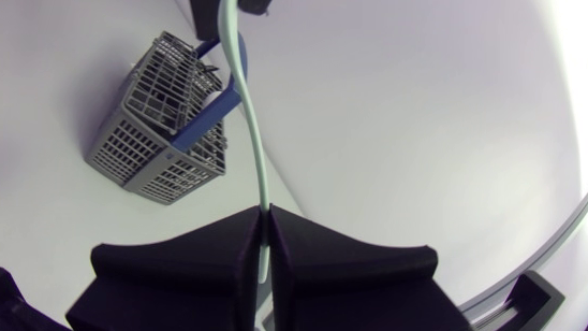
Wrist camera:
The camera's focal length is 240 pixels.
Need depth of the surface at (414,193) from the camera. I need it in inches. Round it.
28
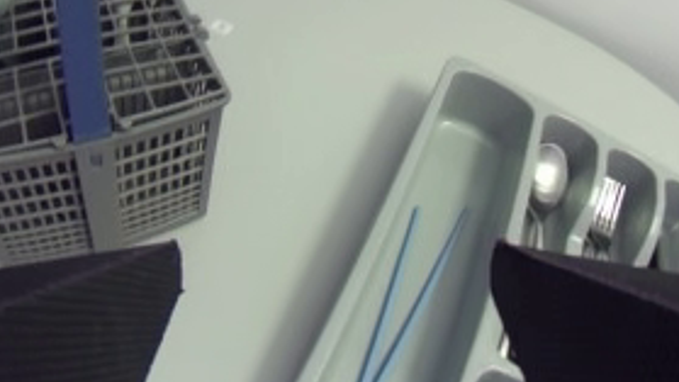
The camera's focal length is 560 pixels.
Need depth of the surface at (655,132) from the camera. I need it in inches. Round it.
22
